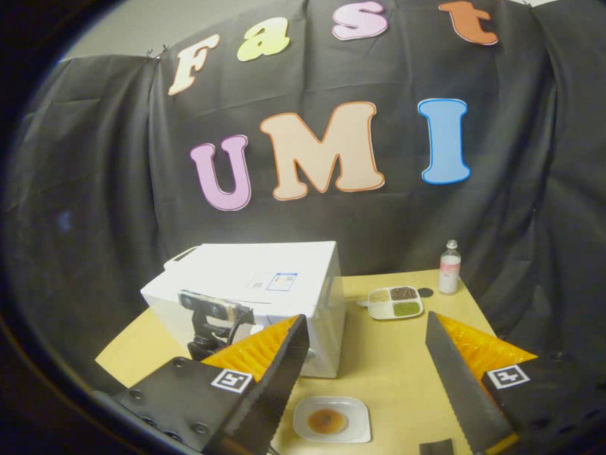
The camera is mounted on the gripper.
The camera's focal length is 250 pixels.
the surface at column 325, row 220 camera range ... 0.794 m
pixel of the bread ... bread not visible
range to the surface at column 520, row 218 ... 0.567 m
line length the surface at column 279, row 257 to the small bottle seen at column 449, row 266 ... 0.459 m
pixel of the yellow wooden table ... column 394, row 369
